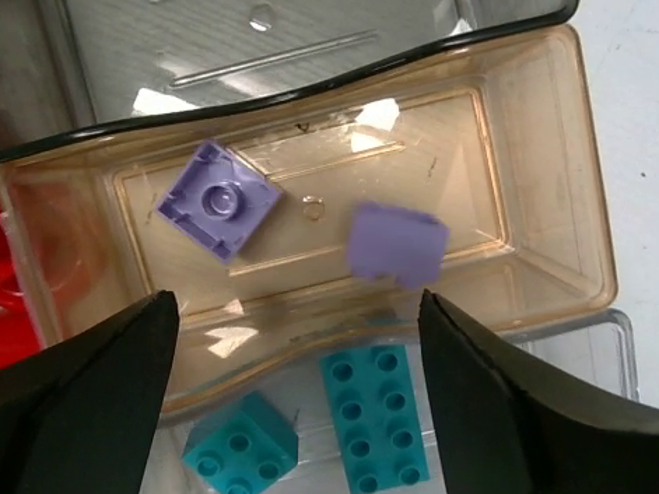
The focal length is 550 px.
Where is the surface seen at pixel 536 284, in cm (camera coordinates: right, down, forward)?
(6.7, 1.2, 17.9)

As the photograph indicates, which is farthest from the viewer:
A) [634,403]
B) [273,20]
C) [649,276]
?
[649,276]

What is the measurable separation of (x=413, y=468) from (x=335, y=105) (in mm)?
139

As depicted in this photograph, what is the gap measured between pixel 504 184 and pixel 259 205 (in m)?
0.094

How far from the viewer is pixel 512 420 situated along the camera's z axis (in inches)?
3.18

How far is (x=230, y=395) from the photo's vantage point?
0.161 m

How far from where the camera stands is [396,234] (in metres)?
0.190

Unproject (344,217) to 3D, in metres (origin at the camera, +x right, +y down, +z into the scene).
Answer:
(0.006, -0.011, 0.214)

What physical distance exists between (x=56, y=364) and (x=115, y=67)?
0.469 feet

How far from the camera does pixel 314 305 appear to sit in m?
0.217

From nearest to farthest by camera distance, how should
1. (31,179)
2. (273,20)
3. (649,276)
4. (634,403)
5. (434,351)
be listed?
(634,403)
(434,351)
(31,179)
(273,20)
(649,276)

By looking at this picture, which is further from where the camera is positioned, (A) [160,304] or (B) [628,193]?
(B) [628,193]

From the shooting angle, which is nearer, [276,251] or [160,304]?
[160,304]

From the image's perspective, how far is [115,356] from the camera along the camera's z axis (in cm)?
10.5

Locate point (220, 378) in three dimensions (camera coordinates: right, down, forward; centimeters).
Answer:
(-3.3, 4.0, 16.7)

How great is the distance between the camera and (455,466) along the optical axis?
114mm

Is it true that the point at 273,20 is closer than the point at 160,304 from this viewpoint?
No

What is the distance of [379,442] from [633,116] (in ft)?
0.521

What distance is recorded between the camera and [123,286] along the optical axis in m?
0.202

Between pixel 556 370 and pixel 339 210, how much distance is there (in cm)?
12.9

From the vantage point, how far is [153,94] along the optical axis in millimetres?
202

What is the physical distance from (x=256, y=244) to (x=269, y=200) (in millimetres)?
30

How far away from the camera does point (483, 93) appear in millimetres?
204
